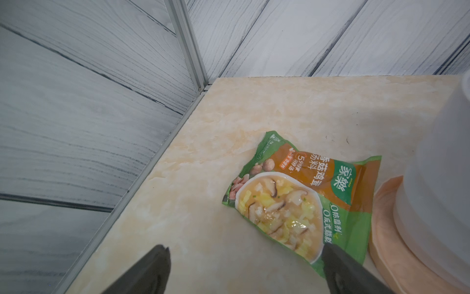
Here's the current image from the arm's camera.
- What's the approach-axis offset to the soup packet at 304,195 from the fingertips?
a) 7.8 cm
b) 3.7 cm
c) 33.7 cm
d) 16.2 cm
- a
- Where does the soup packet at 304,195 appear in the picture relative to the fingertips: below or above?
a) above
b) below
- a
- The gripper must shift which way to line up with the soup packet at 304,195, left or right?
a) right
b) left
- a
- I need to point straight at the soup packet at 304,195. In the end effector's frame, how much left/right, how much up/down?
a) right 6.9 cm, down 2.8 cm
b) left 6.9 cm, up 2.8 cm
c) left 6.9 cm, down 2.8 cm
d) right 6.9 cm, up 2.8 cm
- a
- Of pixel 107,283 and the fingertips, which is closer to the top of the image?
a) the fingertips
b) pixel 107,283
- a
